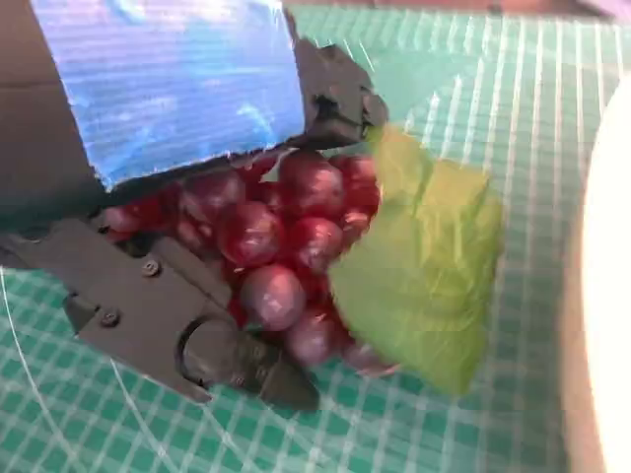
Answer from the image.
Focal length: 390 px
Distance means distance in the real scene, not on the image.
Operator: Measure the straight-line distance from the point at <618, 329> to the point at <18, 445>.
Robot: ~16.9 cm
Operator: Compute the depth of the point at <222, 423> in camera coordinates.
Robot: ~12.3 cm
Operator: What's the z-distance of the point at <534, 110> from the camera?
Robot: ~18.7 cm
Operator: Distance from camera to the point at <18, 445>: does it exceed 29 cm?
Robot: no
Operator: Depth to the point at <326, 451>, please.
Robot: ~11.5 cm
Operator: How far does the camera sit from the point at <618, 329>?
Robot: ~6.7 cm
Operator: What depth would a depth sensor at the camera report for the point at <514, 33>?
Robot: ~22.5 cm
